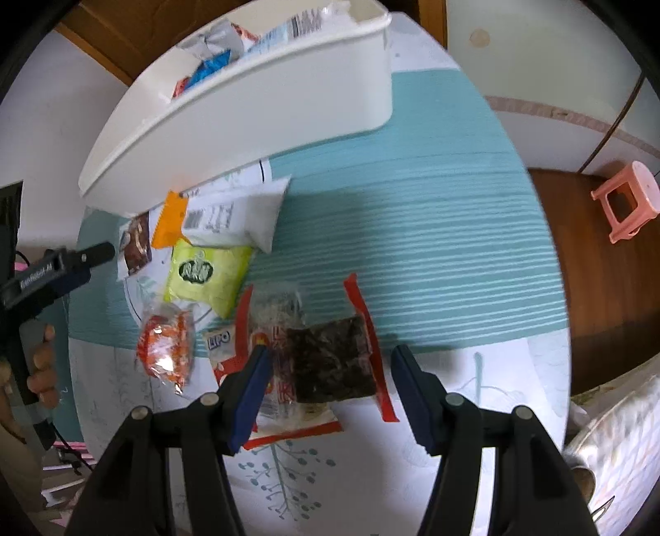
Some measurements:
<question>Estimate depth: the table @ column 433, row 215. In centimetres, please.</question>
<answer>13.5 centimetres or so.</answer>
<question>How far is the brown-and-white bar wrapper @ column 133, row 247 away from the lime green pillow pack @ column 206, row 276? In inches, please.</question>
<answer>Close to 4.8 inches.</answer>
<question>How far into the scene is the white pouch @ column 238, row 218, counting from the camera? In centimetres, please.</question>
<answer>14.8 centimetres.</answer>
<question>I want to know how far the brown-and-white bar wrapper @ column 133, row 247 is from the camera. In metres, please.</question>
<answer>About 0.189 metres from the camera.</answer>
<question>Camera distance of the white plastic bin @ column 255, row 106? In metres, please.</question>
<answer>About 0.117 metres from the camera.</answer>
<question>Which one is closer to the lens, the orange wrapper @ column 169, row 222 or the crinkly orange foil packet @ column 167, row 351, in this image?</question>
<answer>The crinkly orange foil packet is closest.</answer>
